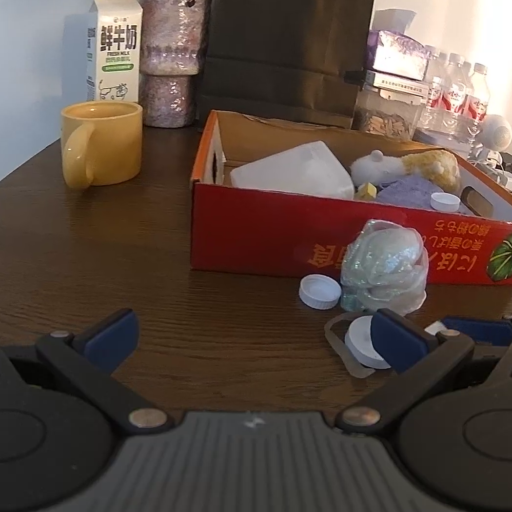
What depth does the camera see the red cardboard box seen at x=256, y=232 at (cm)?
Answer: Approximately 25 cm
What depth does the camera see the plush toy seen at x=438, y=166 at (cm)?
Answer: Approximately 36 cm
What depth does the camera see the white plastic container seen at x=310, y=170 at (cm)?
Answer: Approximately 28 cm
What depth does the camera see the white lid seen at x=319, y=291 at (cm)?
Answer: Approximately 25 cm
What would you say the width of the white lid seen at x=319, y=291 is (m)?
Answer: Approximately 0.03 m
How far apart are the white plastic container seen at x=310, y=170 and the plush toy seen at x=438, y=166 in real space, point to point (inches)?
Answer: Approximately 7 in
